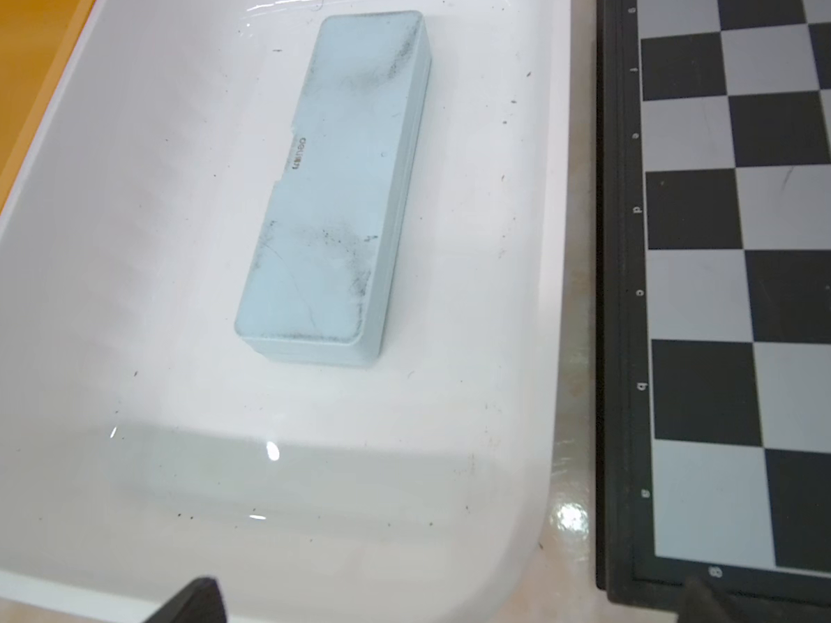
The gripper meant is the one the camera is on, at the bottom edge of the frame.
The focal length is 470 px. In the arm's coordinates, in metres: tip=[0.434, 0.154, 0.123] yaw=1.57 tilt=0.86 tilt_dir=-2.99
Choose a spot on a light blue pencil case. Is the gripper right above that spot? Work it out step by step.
Light blue pencil case: pixel (335, 191)
Where the gripper would land: (480, 598)
Error right in the image ~ -0.074 m
Error up in the image ~ 0.165 m
Image right, in the arm's axes = (cos(yaw), sin(yaw)) = (cos(1.57), sin(1.57)) = (0.001, 1.000)
Image up, in the arm's axes = (-sin(yaw), cos(yaw)) = (-1.000, 0.001)
Move = error right * image right + error up * image up = -0.074 * (0.001, 1.000) + 0.165 * (-1.000, 0.001) = (-0.165, -0.074) m
Goal = tip + move = (0.434, 0.154) + (-0.165, -0.074) = (0.269, 0.080) m
Length of the move = sqrt((-0.165)**2 + (-0.074)**2) = 0.181 m
Lined up (within 0.02 m)? 0.181 >= 0.02, so no
